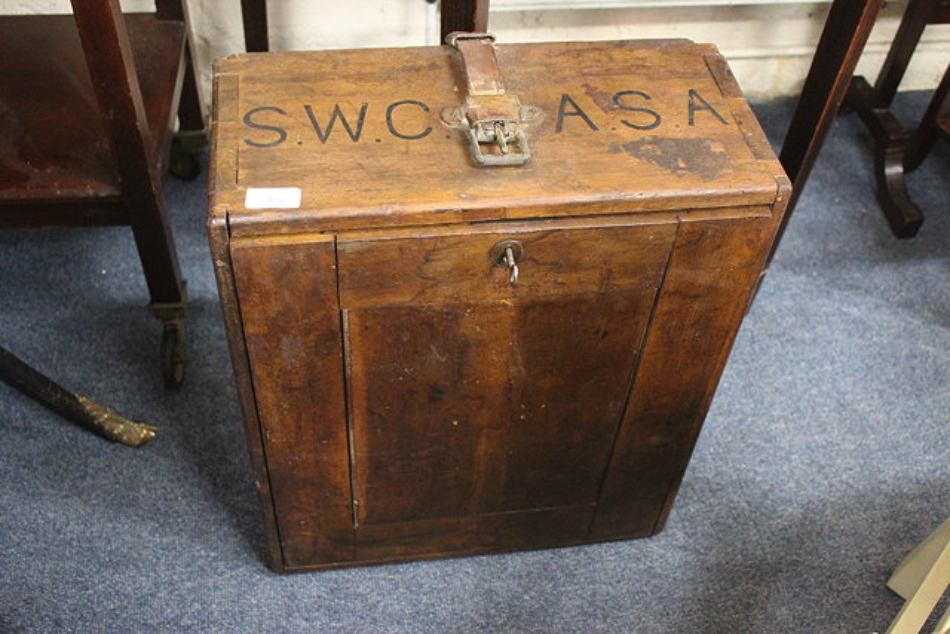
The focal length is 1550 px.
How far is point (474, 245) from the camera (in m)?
1.200
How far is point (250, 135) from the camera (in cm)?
123.6
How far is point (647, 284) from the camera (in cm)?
125.7
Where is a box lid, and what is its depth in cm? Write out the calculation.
Pixel: (429, 165)
Edge pixels: (215, 143), (759, 129)
Apparent size = √((759 − 215)² + (143 − 129)²) = 544 px
True size ≈ 43.9 cm
Distance = focal length × true size ÷ apparent size = 1550 × 43.9 ÷ 544 = 125.1 cm
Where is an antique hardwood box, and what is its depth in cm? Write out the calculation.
Pixel: (481, 285)
Edge pixels: (250, 432), (753, 116)
Apparent size = √((753 − 250)² + (432 − 116)²) = 594 px
True size ≈ 49.1 cm
Distance = focal length × true size ÷ apparent size = 1550 × 49.1 ÷ 594 = 128.1 cm
